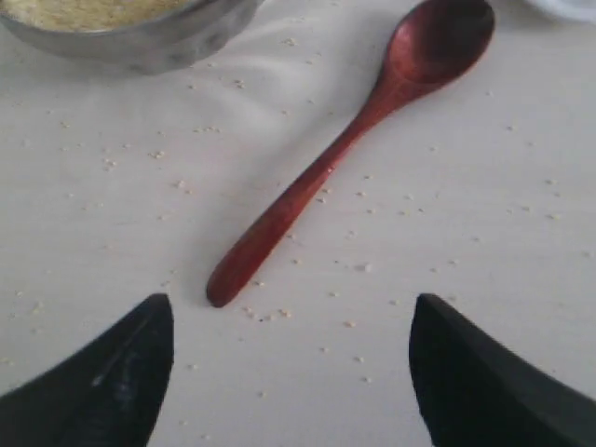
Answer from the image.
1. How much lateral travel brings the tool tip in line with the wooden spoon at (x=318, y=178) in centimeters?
right 1.1cm
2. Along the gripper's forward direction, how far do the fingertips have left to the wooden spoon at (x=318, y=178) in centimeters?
9.4cm
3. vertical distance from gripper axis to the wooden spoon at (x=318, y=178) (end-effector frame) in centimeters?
up 1.1cm
